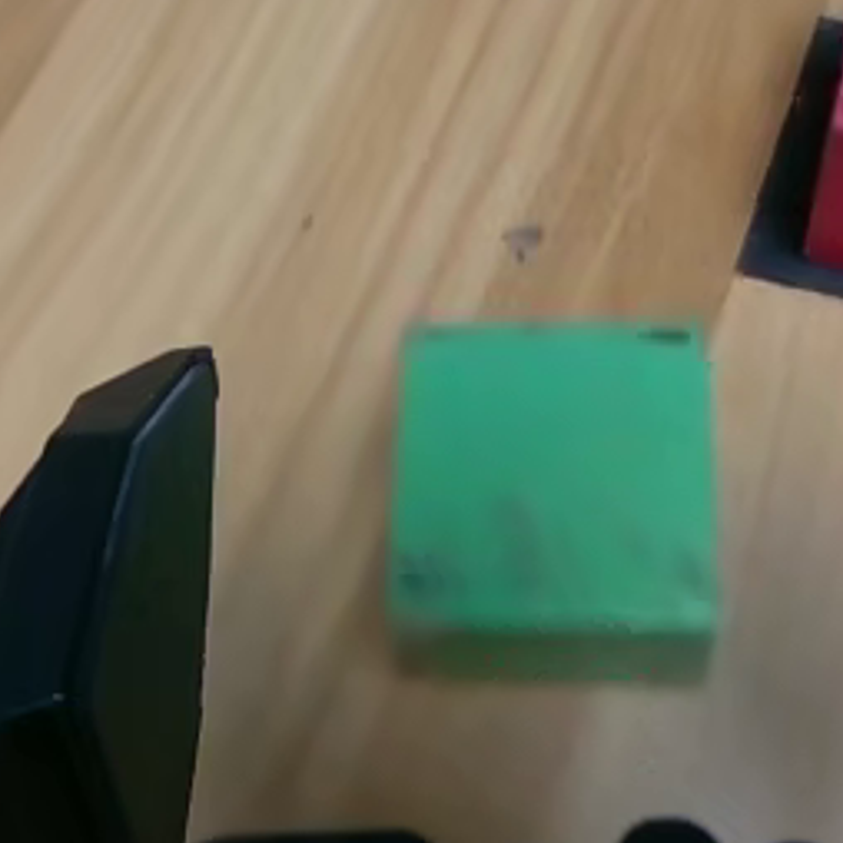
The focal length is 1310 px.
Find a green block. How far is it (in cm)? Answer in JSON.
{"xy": [552, 555], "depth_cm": 16.6}
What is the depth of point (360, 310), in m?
0.223
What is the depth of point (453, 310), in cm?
22.0
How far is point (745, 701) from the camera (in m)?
0.187
